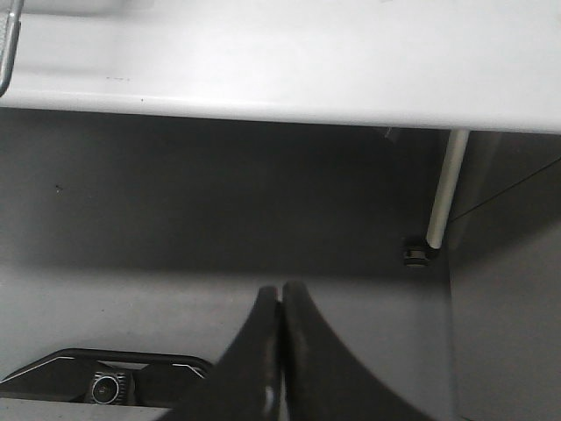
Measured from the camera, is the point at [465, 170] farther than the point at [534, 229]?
yes
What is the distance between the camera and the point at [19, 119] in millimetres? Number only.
1215
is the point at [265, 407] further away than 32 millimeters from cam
yes
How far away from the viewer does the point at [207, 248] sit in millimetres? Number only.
1128
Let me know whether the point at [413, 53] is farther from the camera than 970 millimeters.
no
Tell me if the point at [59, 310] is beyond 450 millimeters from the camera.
yes
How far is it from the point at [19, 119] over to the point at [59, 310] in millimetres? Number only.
547
